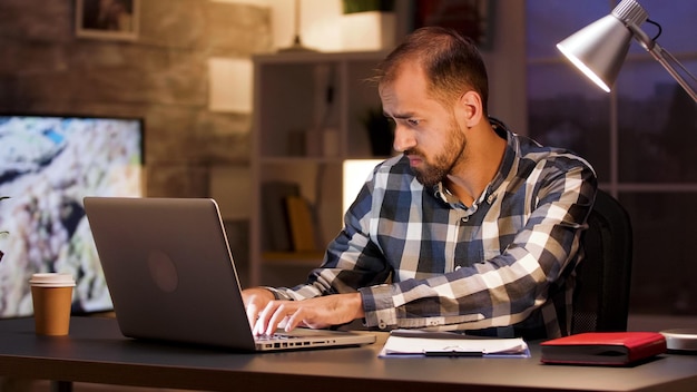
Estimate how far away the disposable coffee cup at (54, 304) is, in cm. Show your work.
Edges: (52, 273), (52, 335)
Physical size across the line of sight ≈ 11.0 cm
Size in pixels = 335 − 273 = 62 px
Focal length ≈ 1190 px
Depth = focal length × physical size / size in pixels = 1190 × 11.0 / 62 = 211.1 cm
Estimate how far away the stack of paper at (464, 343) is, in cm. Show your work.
Edges: (385, 343), (526, 344)
Physical size across the line of sight ≈ 20.7 cm
Size in pixels = √((526 − 385)² + (344 − 343)²) = 141 px
Depth = focal length × physical size / size in pixels = 1190 × 20.7 / 141 = 174.7 cm
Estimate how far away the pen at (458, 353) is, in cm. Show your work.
Edges: (424, 353), (484, 353)
Physical size across the line of sight ≈ 8.7 cm
Size in pixels = 484 − 424 = 60 px
Depth = focal length × physical size / size in pixels = 1190 × 8.7 / 60 = 172.6 cm
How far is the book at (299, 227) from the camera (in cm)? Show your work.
Edges: (296, 195), (306, 252)
Physical size across the line of sight ≈ 22.4 cm
Size in pixels = √((306 − 296)² + (252 − 195)²) = 58 px
Depth = focal length × physical size / size in pixels = 1190 × 22.4 / 58 = 459.6 cm
